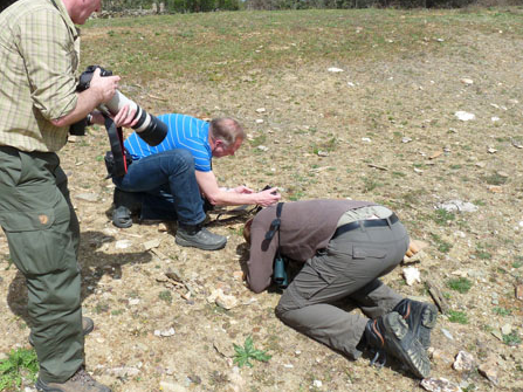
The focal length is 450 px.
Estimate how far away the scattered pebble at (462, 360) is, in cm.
260.9
